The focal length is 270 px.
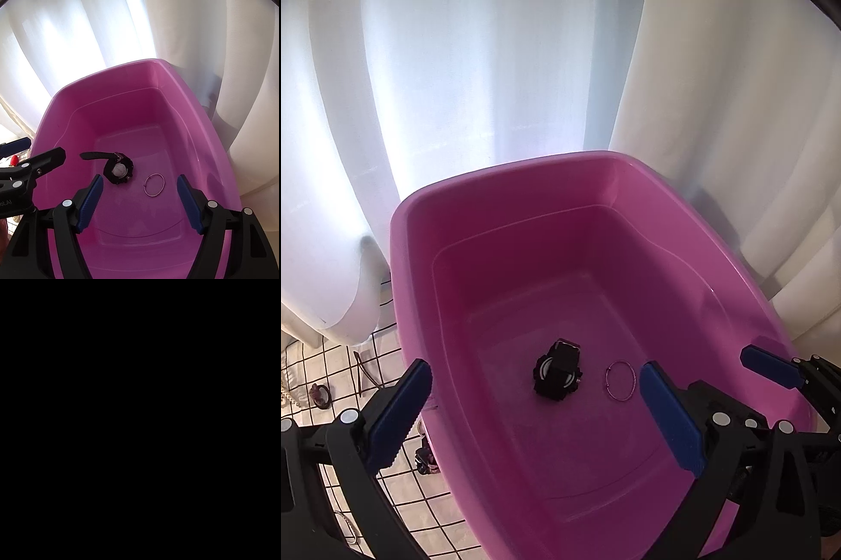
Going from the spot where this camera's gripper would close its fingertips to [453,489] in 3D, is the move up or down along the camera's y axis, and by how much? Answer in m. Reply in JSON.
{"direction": "down", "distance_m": 0.057}

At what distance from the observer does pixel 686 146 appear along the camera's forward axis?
23.0cm

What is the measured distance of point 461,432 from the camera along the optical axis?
0.113 m

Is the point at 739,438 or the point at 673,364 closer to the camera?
the point at 739,438

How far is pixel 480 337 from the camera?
0.317 m

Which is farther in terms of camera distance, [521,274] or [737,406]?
[521,274]

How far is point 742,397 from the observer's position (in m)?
0.202

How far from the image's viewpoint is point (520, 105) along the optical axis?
0.690 ft

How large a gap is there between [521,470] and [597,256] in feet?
0.944

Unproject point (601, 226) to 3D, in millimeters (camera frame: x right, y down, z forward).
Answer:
(51, -67, 324)

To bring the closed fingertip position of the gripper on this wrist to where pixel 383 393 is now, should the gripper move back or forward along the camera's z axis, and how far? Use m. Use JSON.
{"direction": "back", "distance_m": 0.057}

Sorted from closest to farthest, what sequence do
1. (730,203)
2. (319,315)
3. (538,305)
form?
(319,315) < (730,203) < (538,305)

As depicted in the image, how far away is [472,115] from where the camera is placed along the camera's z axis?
8.68 inches

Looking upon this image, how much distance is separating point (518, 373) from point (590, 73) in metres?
0.341

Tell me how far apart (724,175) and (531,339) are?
0.316 metres

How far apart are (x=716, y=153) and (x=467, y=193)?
270mm

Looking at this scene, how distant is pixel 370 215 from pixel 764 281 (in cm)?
38.1

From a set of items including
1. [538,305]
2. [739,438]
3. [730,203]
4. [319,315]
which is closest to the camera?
[739,438]

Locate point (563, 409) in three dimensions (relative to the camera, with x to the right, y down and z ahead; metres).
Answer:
(0.005, 0.151, 0.283)

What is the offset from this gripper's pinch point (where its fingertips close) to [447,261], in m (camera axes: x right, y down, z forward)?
(-0.101, -0.057, 0.119)

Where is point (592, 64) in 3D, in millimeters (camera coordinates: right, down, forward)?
(37, -210, 194)

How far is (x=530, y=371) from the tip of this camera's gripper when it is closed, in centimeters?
19.0

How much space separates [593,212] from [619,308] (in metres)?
0.137

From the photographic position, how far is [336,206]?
211mm

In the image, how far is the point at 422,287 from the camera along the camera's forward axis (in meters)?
0.167

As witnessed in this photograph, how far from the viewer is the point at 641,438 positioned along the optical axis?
0.275m

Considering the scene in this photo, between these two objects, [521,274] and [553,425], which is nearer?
[553,425]
